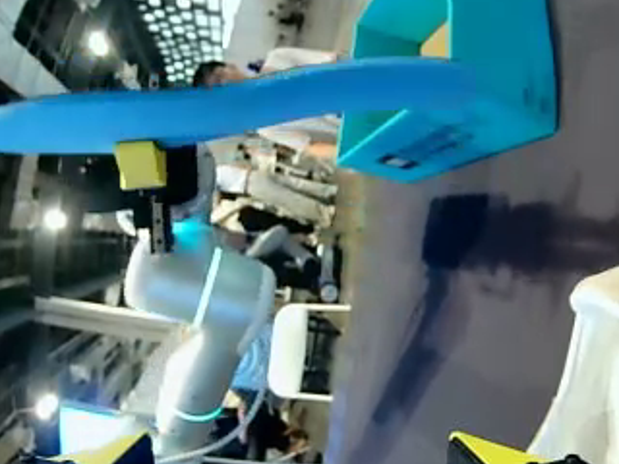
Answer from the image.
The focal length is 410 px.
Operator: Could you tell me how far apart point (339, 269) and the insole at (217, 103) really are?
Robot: Looks like 3.509 m.
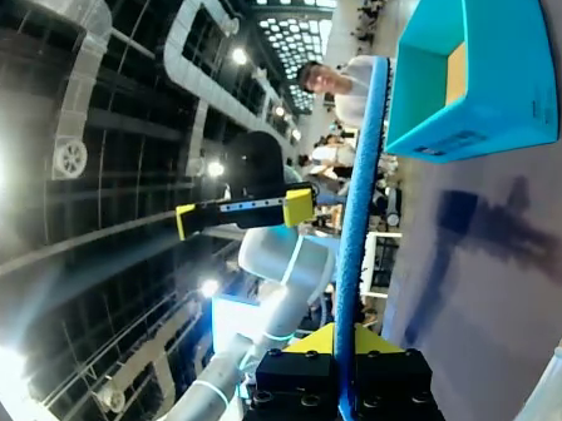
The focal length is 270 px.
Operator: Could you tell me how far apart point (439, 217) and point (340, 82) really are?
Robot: Looks like 1.193 m.
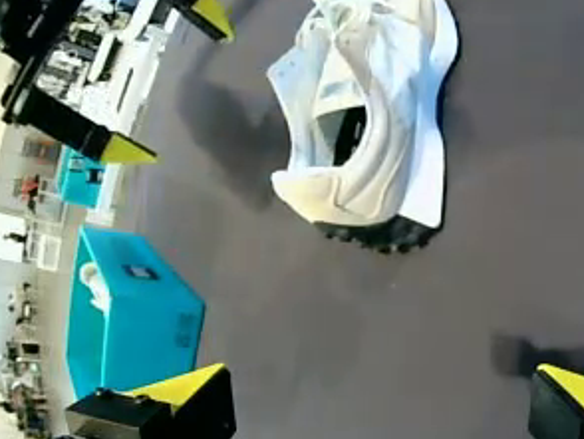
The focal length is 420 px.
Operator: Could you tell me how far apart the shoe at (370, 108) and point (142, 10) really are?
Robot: Looks like 4.036 m.
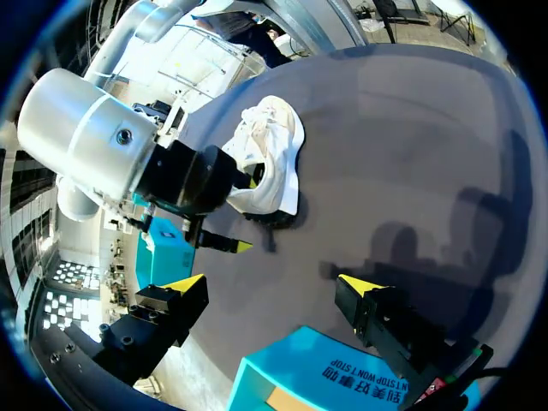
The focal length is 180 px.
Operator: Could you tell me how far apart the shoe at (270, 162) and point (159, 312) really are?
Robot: Looks like 0.256 m.
